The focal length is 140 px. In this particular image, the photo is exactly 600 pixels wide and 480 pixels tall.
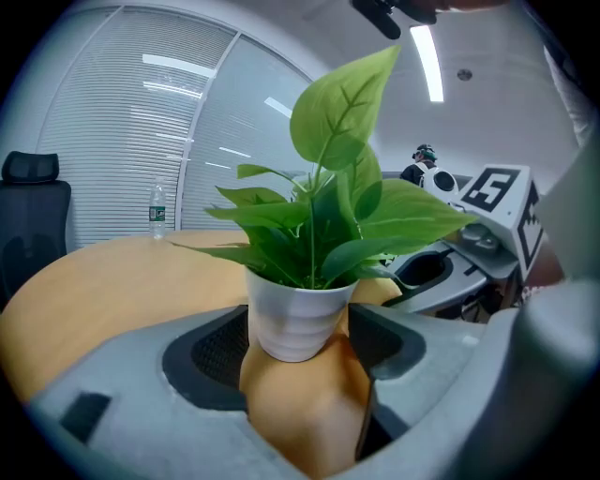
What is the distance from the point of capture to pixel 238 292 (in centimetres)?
23.3

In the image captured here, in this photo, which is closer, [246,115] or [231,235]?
[231,235]

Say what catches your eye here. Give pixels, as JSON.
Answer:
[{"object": "white flower pot", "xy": [298, 315]}]

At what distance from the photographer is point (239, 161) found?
0.86 meters

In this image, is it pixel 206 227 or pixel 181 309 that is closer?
pixel 181 309

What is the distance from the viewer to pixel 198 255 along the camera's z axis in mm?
348

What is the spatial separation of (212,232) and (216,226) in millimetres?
250

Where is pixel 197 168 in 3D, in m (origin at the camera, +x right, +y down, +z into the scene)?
(-0.629, -0.422, 0.689)

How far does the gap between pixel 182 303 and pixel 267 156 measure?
1115 millimetres

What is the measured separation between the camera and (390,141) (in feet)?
8.20

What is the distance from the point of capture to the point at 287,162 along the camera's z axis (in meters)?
1.14

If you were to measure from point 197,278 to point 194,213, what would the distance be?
2.334 ft

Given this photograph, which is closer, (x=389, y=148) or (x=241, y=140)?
(x=241, y=140)

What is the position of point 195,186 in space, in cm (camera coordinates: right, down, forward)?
(-64.0, -31.5, 70.9)

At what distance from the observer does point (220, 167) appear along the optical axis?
78.8 cm

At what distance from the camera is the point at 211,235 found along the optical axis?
1.929 ft

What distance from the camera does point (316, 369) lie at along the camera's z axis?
0.381 feet

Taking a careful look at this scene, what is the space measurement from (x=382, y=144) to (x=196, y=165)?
3581 millimetres
